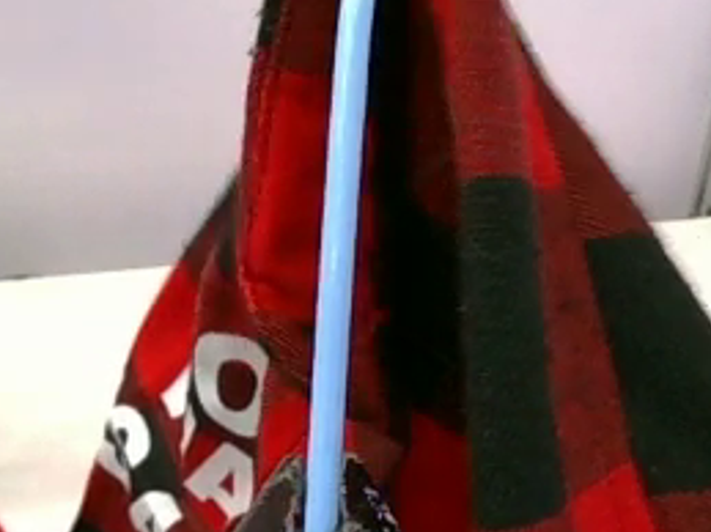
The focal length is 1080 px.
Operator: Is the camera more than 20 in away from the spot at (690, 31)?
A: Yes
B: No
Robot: A
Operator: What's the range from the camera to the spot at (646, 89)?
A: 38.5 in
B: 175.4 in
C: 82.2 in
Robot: A
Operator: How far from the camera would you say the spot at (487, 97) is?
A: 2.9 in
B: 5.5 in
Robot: B
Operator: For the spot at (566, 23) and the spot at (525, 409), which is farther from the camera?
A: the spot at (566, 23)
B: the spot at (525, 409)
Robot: A
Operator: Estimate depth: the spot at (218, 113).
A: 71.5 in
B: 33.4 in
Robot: B
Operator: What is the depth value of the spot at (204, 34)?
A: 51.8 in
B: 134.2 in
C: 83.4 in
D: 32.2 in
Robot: D
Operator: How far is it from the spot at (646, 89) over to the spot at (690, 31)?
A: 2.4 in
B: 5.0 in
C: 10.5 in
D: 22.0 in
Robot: A
